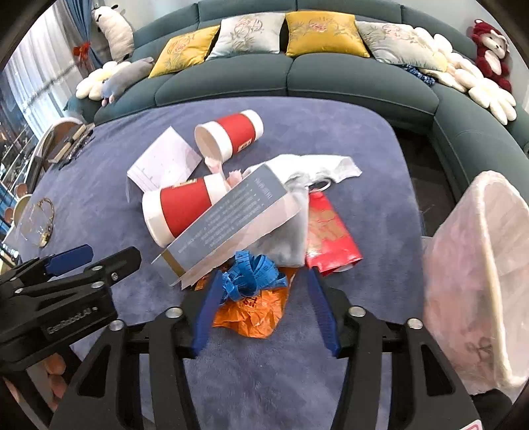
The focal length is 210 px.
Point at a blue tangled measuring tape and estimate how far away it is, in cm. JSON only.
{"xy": [250, 275], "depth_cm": 14.7}
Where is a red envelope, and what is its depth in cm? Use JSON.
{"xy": [331, 248], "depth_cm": 17.1}
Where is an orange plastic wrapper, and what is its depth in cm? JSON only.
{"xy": [254, 317], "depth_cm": 15.3}
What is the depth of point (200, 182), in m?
0.198
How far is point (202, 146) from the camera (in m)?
0.276
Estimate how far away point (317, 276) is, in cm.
10.4
